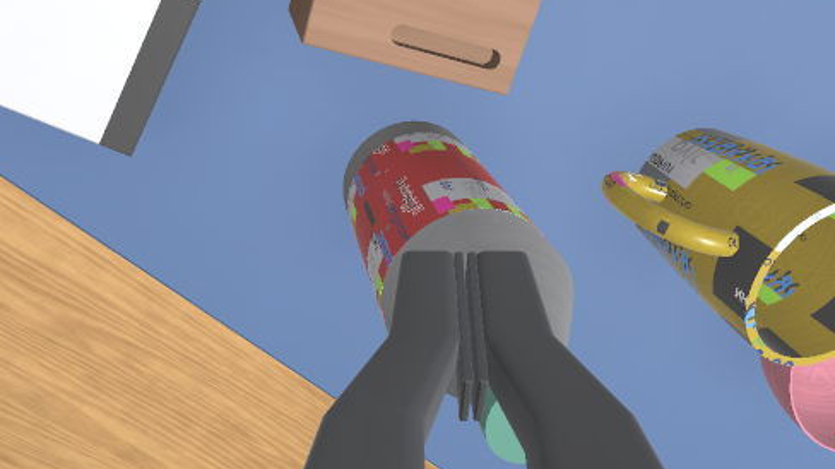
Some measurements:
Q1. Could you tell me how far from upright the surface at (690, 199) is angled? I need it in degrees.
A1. 4°.

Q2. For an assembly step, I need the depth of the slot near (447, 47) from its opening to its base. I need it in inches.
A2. 0.3in.

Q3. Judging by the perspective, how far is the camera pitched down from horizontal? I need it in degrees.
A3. 58°.

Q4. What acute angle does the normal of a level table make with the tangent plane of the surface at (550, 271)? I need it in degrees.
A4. 30°.

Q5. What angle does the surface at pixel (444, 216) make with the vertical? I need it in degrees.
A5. 0°.

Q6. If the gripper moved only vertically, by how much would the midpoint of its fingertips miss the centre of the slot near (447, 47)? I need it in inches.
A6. 1.2in.

